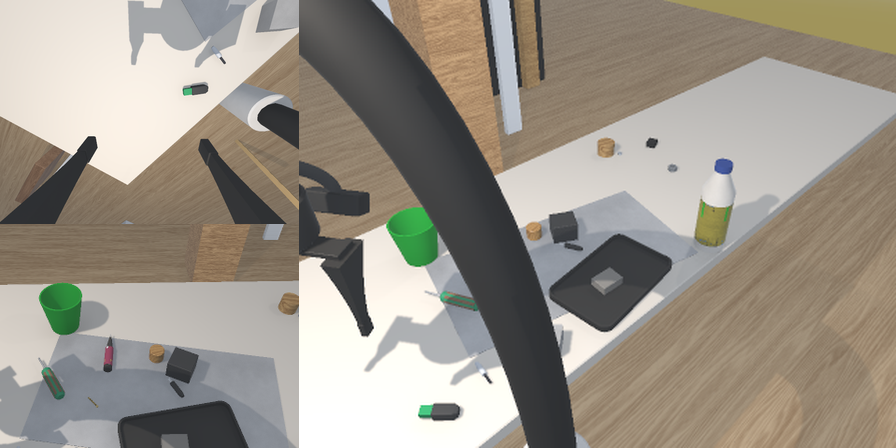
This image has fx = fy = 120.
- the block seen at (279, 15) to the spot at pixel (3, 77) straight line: 54 centimeters
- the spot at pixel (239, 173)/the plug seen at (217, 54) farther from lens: the spot at pixel (239, 173)
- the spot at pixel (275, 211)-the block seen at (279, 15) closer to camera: the block seen at (279, 15)
